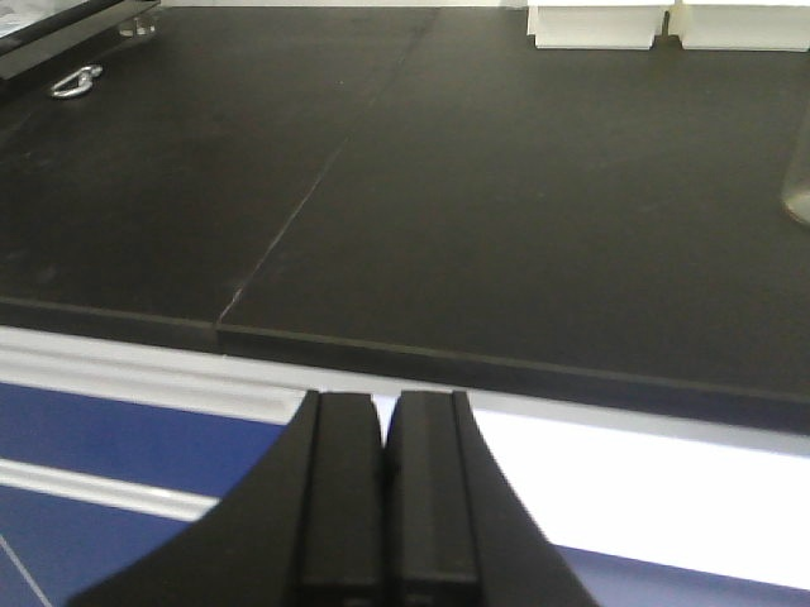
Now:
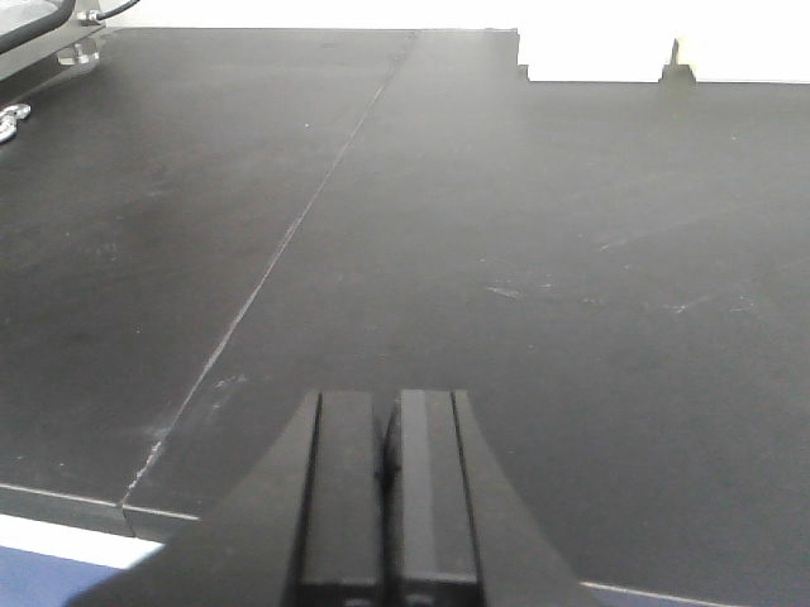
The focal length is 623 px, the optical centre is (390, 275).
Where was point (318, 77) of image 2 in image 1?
[349, 46]
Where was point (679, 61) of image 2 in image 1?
[669, 31]
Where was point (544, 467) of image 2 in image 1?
[530, 304]
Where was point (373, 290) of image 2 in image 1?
[400, 198]
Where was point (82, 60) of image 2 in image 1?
[140, 32]
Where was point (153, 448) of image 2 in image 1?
[236, 293]
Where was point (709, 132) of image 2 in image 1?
[690, 87]
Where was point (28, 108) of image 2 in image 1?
[100, 68]
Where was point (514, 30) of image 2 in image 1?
[525, 8]
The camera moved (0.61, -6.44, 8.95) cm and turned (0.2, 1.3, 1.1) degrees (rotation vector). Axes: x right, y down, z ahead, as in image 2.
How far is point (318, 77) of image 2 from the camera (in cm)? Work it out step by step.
In image 1: (349, 46)
Lens distortion: small
Corrected for the turn = (349, 46) rotated by (-0.2, -1.3, -1.1) degrees = (330, 49)
Shift in y = 49 - 77 = -28 px
Pixels from centre = 49 - 275 = -226 px
Depth = (focal length * move down - pixels from centre * move ahead) / shift = (623 * (-6.44) - (-226) * 8.95) / (-28) = (-4012.12 - (-2022.7)) / (-28) = -1989.42 / (-28) = 71.1 cm
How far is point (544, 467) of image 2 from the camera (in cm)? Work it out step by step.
In image 1: (530, 304)
Lens distortion: small
Corrected for the turn = (530, 304) rotated by (-0.2, -1.3, -1.1) degrees = (516, 303)
Shift in y = 303 - 467 = -164 px
Pixels from centre = 303 - 275 = 28 px
Depth = (focal length * move down - pixels from centre * move ahead) / shift = (623 * (-6.44) - 28 * 8.95) / (-164) = (-4012.12 - 250.6) / (-164) = -4262.72 / (-164) = 26.0 cm
